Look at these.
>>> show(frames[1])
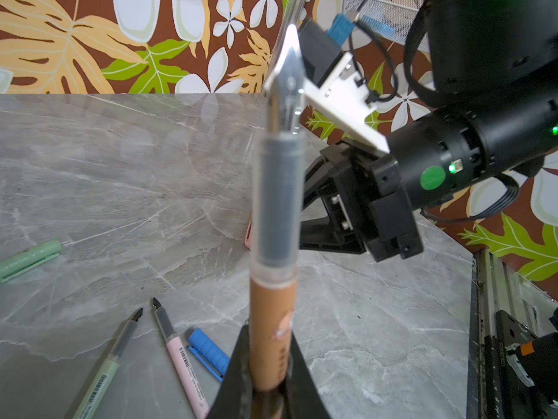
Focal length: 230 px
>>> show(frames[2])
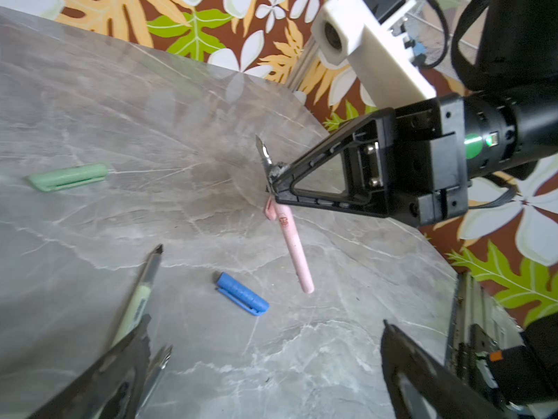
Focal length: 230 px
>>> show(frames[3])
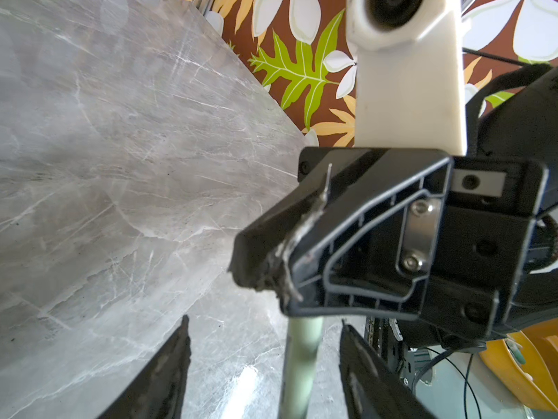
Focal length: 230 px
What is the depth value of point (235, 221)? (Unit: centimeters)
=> I'd say 33.0 centimetres.
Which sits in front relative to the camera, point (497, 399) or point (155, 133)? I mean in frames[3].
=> Point (155, 133) sits closer.
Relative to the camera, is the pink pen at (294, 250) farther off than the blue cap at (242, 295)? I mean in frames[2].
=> no
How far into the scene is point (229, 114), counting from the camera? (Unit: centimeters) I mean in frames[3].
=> 44.0 centimetres, roughly.
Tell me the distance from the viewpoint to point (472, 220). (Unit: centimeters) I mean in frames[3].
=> It's roughly 9.9 centimetres from the lens.
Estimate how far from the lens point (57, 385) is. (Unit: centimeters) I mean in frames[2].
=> The depth is 13.7 centimetres.
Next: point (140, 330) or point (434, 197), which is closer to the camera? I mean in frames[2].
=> Point (140, 330) is nearer the lens.
